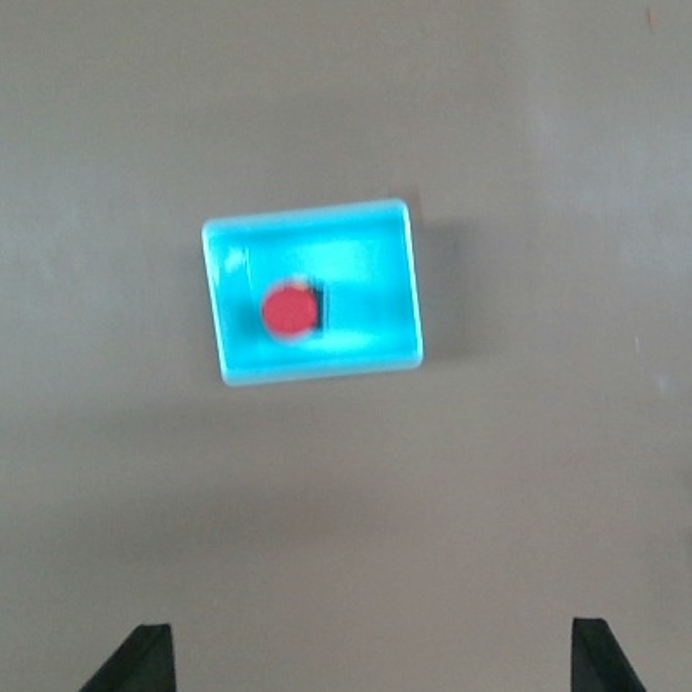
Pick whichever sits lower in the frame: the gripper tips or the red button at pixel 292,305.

The gripper tips

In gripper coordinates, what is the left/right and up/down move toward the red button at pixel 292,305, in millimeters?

Left by 77 millimeters and up by 89 millimeters

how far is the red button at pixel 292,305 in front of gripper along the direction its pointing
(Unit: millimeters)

Approx. 309 millimeters

